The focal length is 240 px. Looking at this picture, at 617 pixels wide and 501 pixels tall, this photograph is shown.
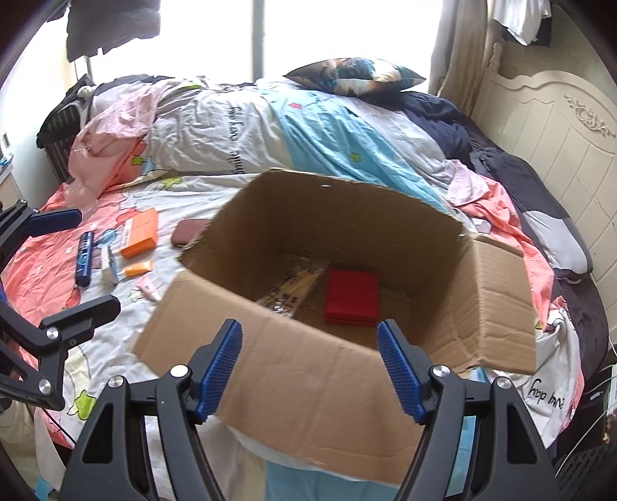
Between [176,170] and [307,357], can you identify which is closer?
[307,357]

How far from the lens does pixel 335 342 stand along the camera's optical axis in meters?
0.14

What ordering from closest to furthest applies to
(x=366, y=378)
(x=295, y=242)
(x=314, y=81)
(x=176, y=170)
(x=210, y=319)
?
(x=366, y=378) < (x=210, y=319) < (x=295, y=242) < (x=176, y=170) < (x=314, y=81)

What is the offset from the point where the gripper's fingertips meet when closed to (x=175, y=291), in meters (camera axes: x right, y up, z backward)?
(-0.102, 0.016, -0.028)

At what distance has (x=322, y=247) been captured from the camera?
330mm

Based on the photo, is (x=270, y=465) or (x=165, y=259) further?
(x=165, y=259)

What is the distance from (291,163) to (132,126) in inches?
18.50

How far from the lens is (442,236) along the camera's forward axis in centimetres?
23.9

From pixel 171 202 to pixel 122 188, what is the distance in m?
0.23

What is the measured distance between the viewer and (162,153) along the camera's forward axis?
0.47 meters

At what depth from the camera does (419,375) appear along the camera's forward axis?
0.237ft

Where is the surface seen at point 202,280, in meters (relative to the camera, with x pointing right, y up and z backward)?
(-0.080, -0.013, -0.166)

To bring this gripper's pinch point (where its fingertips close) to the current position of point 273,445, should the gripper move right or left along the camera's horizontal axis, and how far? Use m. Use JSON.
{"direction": "left", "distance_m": 0.021}

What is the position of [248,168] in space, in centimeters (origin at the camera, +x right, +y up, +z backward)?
(-13.8, 21.6, -49.9)

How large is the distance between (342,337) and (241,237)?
6.95 inches

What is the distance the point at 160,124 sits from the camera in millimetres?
458

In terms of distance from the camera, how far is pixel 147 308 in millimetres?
298

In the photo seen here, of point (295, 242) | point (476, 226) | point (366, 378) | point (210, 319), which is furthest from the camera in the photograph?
point (476, 226)

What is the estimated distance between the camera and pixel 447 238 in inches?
9.32

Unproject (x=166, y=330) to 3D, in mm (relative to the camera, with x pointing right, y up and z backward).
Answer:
(-101, -47, -141)

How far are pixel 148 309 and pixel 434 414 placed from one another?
0.38 meters

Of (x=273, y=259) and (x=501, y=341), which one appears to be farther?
(x=273, y=259)

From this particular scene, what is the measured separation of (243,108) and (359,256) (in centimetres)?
48.6

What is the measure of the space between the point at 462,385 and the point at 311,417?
0.09 metres

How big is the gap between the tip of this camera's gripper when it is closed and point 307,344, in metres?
0.02

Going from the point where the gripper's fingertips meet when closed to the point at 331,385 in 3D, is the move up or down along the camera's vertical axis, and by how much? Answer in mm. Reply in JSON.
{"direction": "down", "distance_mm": 34}

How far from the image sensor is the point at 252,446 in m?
0.19
